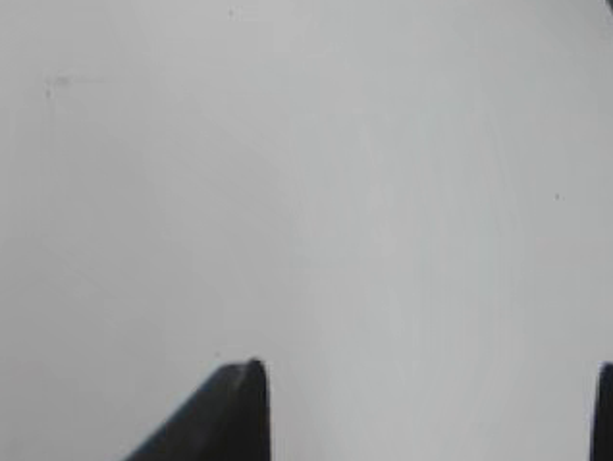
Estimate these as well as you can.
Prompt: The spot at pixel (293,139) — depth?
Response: 38 cm from the camera.

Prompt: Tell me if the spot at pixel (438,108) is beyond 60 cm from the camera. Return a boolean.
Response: False

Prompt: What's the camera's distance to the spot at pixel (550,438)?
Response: 34 cm from the camera.

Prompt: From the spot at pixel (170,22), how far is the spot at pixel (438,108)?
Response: Best guess: 12 cm.

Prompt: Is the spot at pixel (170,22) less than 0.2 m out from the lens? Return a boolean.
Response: False

